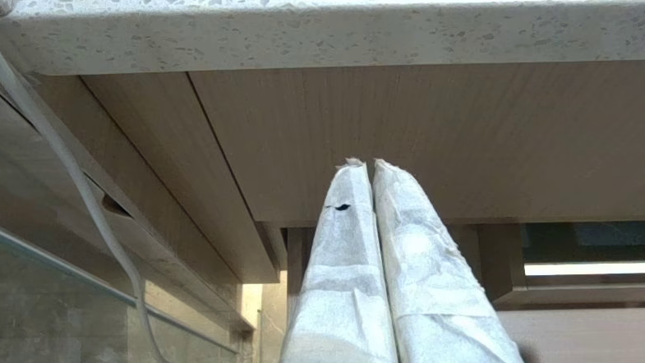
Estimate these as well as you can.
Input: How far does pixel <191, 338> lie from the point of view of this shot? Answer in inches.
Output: Looks like 22.7 in.
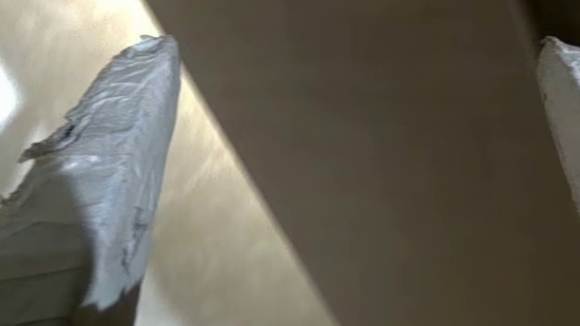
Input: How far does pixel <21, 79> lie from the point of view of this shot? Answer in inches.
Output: Looks like 18.7 in.
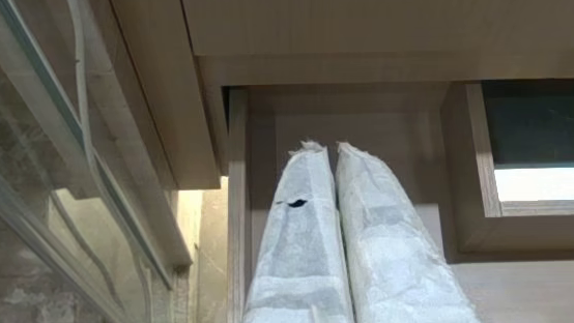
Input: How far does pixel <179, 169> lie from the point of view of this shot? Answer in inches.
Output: Looks like 31.0 in.
